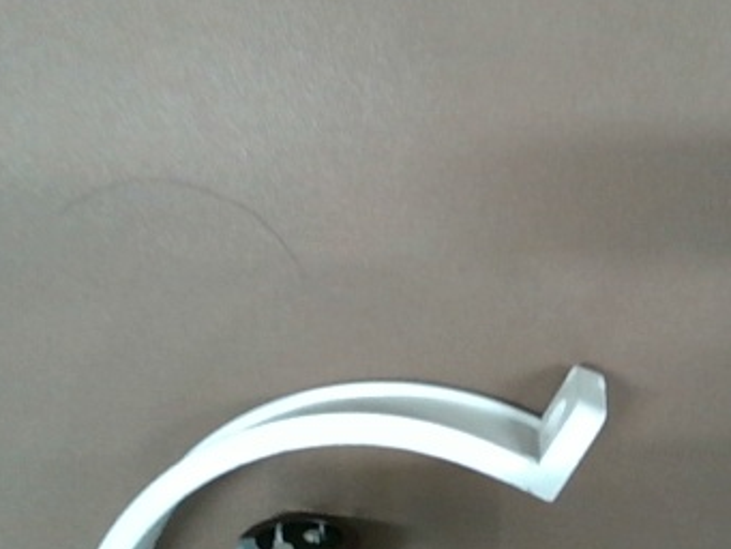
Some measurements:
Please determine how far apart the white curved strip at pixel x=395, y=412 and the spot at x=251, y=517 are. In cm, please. 6.0 cm
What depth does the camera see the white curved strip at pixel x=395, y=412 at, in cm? 19.4 cm
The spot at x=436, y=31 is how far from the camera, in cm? 19.7 cm
